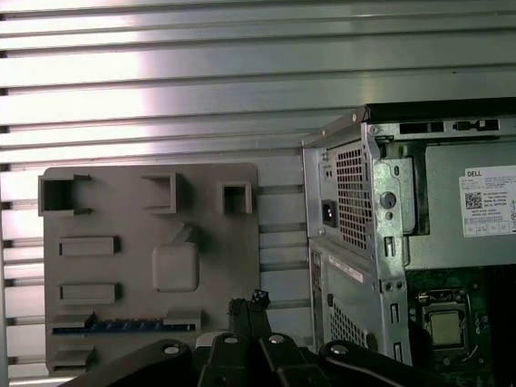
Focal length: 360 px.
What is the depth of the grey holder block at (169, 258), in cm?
22.7
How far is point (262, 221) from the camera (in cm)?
37.5
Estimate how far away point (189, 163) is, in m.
0.374
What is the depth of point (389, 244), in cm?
20.5
